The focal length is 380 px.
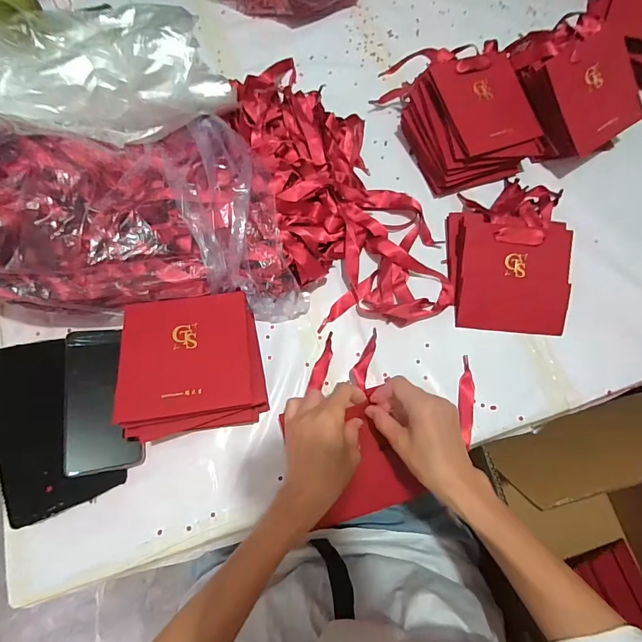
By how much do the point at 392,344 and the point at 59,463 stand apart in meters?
0.41

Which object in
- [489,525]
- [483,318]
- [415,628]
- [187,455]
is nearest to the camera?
[489,525]

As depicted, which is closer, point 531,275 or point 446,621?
point 446,621

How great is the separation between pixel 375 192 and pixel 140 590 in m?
1.27

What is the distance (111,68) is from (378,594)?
695mm

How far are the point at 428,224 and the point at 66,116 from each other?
498 millimetres

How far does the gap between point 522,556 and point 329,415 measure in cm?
20.5

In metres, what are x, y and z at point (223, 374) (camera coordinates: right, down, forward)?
(-0.107, 0.058, 0.412)

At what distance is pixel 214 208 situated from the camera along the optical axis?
44.2 cm

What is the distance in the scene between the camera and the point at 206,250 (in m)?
0.43

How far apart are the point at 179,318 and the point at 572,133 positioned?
1.913ft

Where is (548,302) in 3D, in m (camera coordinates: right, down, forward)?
(0.298, -0.025, 0.492)

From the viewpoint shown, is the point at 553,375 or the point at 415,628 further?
the point at 553,375

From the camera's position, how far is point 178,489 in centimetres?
43.8

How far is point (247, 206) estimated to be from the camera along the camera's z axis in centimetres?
42.9

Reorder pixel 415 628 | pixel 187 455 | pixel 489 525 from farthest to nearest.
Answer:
1. pixel 187 455
2. pixel 415 628
3. pixel 489 525

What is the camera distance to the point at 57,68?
44.4 cm

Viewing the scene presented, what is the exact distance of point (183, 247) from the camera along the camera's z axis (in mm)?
438

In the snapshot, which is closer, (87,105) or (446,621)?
(446,621)

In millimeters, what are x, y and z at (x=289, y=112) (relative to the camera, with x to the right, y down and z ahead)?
(-47, -311, 560)

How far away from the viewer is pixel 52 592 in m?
0.41

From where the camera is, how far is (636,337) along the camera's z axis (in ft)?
1.64

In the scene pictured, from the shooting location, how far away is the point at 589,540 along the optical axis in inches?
31.00
